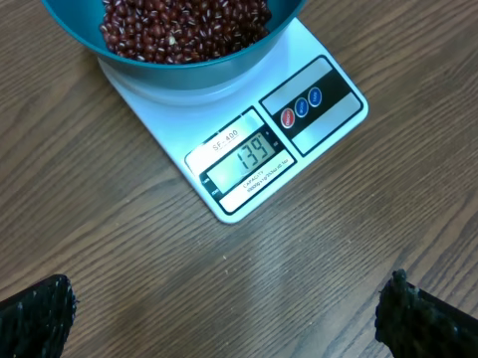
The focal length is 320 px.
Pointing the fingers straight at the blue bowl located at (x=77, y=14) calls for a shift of 99 millimeters to the left and 77 millimeters up.
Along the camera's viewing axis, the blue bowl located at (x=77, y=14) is 204 millimeters out.
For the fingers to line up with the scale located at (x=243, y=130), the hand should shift 9 millimeters to the right.
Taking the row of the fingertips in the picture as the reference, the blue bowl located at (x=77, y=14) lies above it.
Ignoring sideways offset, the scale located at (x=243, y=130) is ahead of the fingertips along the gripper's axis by 168 millimeters.
